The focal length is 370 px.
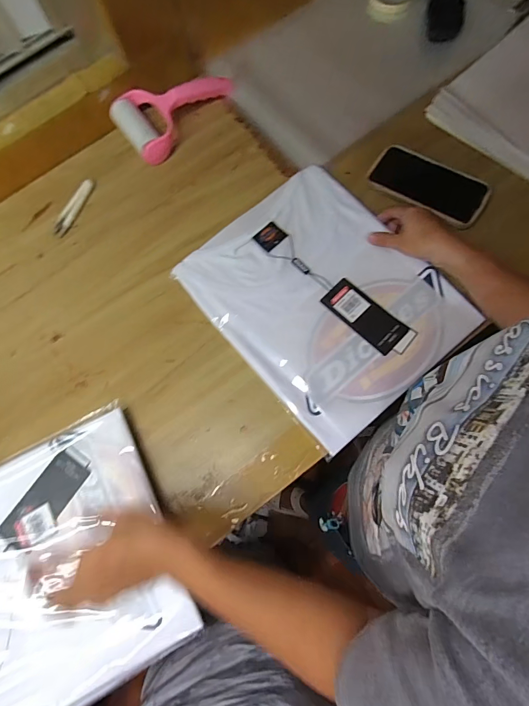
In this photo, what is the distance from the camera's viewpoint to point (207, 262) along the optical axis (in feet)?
1.674

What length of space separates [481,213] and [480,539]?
0.468 meters

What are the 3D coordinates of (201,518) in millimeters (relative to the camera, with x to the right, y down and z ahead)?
(-74, 193, 438)

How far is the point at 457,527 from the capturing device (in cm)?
20.3

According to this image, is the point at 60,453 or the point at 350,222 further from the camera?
the point at 350,222

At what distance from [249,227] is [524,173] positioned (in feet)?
1.264

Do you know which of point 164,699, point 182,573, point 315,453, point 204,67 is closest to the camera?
point 182,573

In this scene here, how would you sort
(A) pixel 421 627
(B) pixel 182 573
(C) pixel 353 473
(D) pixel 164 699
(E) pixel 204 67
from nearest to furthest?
(A) pixel 421 627, (B) pixel 182 573, (C) pixel 353 473, (E) pixel 204 67, (D) pixel 164 699

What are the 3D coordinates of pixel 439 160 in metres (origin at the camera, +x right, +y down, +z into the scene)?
(0.255, -0.280, 0.546)

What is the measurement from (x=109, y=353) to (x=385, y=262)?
392 millimetres

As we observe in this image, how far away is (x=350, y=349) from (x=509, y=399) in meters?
0.234

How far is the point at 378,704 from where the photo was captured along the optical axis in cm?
21.9

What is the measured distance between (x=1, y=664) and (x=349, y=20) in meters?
1.003

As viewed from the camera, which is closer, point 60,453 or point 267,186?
point 60,453

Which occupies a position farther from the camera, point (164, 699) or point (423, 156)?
point (164, 699)

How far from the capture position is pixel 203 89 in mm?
583

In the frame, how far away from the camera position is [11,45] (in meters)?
0.506

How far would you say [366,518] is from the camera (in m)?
0.434

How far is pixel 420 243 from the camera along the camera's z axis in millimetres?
431

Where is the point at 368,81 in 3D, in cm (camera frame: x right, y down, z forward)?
(16.9, -44.2, 61.0)

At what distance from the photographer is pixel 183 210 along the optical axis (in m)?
0.564

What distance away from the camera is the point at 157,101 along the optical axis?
22.52 inches

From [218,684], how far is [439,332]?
27.07 inches
